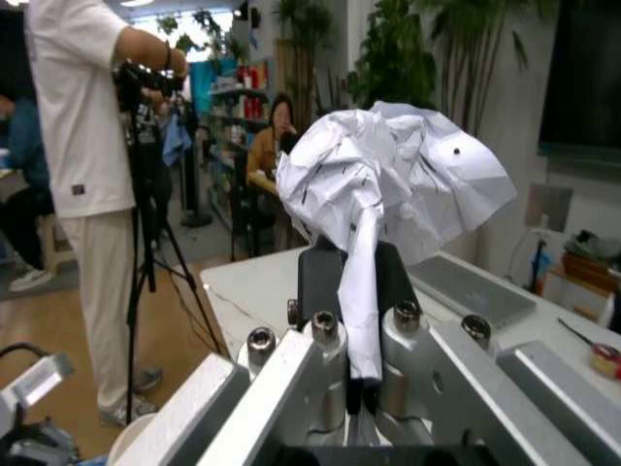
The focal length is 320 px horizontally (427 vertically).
Which is further off, the spot at <103, 420> or the spot at <48, 341>?
A) the spot at <48, 341>
B) the spot at <103, 420>
A

For this image, determine the depth of the spot at <516, 147>.
A) 7.8 feet
B) 5.1 feet
C) 11.9 feet
A

How much farther away does the spot at <137, 197> sit than the spot at <473, 160>?
A) 3.9 feet
B) 8.3 feet
C) 1.8 feet
A

What distance separates the spot at <515, 136> from the camera?
A) 7.8 feet
B) 14.8 feet
A

Is the spot at <604, 193> more than 10 feet from where the picture was taken?
A) No
B) Yes
A

What's the straight distance from the spot at <103, 420> over to the spot at <604, 193>?
A) 9.6 feet
B) 2.1 feet
C) 3.4 feet
D) 5.8 feet
A

